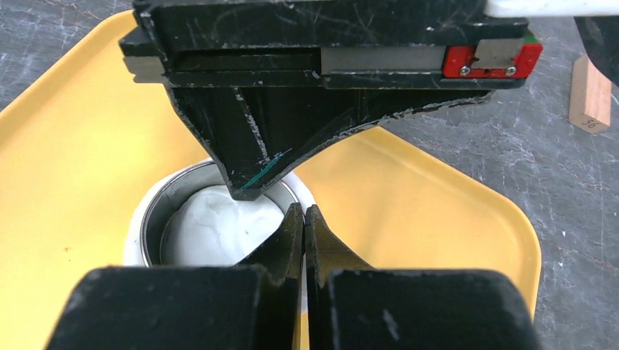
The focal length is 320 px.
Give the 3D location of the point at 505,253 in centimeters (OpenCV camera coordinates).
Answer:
(13.0, 5.1, 20.7)

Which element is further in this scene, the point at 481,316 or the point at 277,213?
the point at 277,213

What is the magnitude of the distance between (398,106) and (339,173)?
0.11 metres

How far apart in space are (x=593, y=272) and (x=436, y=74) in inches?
9.54

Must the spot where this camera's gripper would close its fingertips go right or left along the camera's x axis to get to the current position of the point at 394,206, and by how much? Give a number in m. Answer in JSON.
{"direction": "right", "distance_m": 0.057}

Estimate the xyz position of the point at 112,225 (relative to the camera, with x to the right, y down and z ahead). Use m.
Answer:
(-0.102, 0.026, 0.163)

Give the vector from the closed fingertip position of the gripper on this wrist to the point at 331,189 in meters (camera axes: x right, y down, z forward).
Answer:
(0.016, -0.008, 0.046)

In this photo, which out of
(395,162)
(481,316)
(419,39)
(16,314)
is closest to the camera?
(481,316)

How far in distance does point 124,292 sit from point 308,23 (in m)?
0.06

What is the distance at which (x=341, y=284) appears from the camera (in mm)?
33

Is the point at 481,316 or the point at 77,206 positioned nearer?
the point at 481,316

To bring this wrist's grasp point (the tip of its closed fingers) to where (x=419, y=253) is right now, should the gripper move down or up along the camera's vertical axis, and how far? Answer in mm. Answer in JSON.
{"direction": "down", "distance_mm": 31}

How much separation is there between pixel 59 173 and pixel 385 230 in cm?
18.4

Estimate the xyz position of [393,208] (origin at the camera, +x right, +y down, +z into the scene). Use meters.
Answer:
(0.054, 0.020, 0.200)

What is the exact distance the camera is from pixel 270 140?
127mm

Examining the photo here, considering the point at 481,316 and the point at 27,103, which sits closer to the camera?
the point at 481,316

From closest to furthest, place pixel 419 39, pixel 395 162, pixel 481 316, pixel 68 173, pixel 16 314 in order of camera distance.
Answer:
pixel 481 316 < pixel 419 39 < pixel 16 314 < pixel 68 173 < pixel 395 162

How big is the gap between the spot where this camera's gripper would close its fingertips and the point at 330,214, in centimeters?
4.4

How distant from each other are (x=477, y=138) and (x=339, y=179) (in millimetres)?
118

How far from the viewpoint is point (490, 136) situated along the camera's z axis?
0.24 metres

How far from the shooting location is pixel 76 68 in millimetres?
185

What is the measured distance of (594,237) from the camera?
231mm

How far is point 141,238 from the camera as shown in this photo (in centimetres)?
13.5

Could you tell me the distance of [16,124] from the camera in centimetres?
16.6

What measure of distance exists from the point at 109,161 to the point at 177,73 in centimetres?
11.8

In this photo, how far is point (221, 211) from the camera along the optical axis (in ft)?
0.53

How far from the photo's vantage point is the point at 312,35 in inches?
2.71
